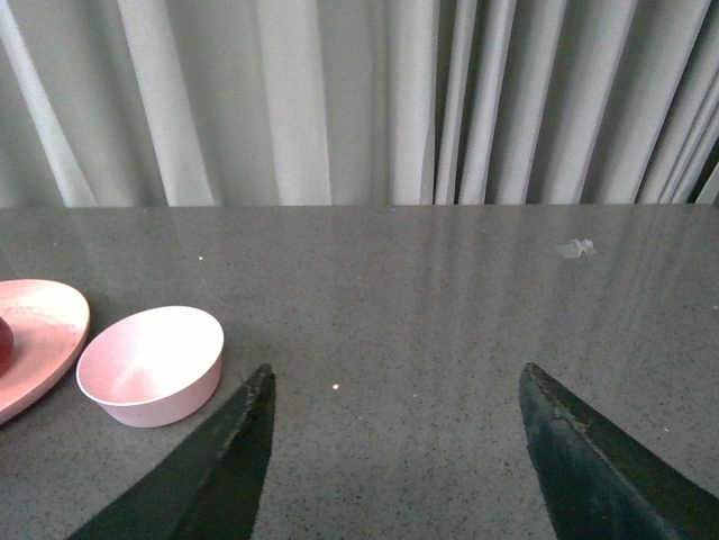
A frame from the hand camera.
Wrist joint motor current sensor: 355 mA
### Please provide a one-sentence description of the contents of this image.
The image shows a dark grey speckled surface with a pink bowl and a pink plate bearing a dark red object on the left, a pale curtain in the background, and two dark gripper fingers in the foreground.

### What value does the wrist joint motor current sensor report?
The sensor reports 355 mA.

### For this image, determine the depth of the spot at (466, 484). Round it.
0.33 meters.

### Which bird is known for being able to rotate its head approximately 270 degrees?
The owl.

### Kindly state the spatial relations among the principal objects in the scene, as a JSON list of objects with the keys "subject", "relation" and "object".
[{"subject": "dark red object", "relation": "on", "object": "pink plate"}, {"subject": "pink bowl", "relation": "next to", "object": "pink plate"}, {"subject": "pink bowl", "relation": "on", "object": "dark grey surface"}, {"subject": "pink plate", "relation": "on", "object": "dark grey surface"}]

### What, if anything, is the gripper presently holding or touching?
The gripper is not holding anything.

### The bowl at (149, 365) — depth? Round it.
0.43 meters.

